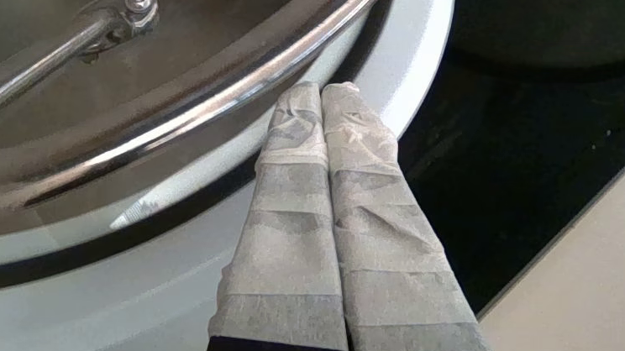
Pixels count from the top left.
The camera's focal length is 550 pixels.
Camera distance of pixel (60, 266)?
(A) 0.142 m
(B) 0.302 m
A
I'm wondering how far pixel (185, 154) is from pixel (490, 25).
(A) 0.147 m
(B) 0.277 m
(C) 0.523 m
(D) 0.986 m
B
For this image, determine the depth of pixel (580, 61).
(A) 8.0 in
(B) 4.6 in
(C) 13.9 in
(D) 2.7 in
C
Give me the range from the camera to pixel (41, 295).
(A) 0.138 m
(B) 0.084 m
A
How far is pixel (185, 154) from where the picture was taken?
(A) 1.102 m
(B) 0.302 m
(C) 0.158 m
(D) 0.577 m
C
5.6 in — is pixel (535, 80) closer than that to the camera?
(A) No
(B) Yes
A
